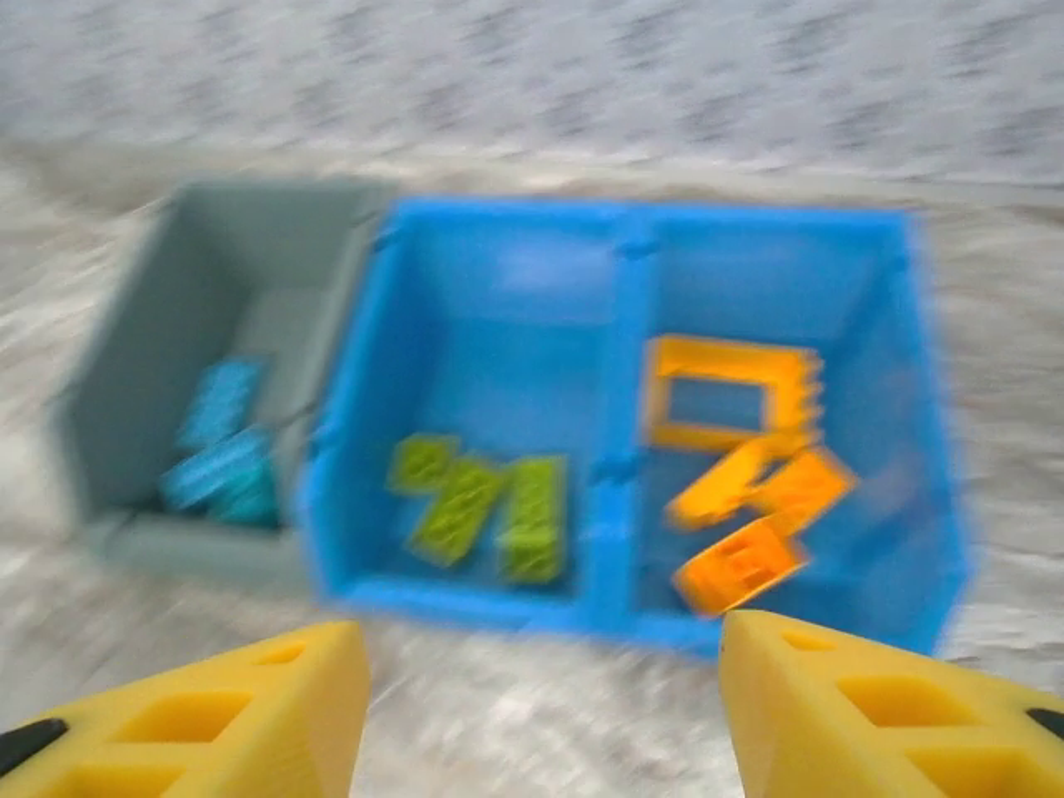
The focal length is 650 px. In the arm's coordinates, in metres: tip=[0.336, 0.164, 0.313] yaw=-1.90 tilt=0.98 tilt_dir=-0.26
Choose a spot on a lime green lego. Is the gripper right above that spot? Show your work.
Lime green lego: pixel (444, 536)
Going straight down, the gripper lands at: (597, 746)
Gap right in the image ~ -0.084 m
Gap up in the image ~ 0.113 m
Image right, in the arm's axes = (cos(yaw), sin(yaw)) = (cos(-1.90), sin(-1.90)) = (-0.323, -0.946)
Image up, in the arm's axes = (-sin(yaw), cos(yaw)) = (0.946, -0.323)
Move = gap right * image right + gap up * image up = -0.084 * (-0.323, -0.946) + 0.113 * (0.946, -0.323) = (0.134, 0.043) m
New position = tip + move = (0.336, 0.164) + (0.134, 0.043) = (0.470, 0.207) m
Distance to move = sqrt(0.134**2 + 0.043**2) = 0.141 m
Lined up (within 0.02 m)? 0.141 >= 0.02, so no
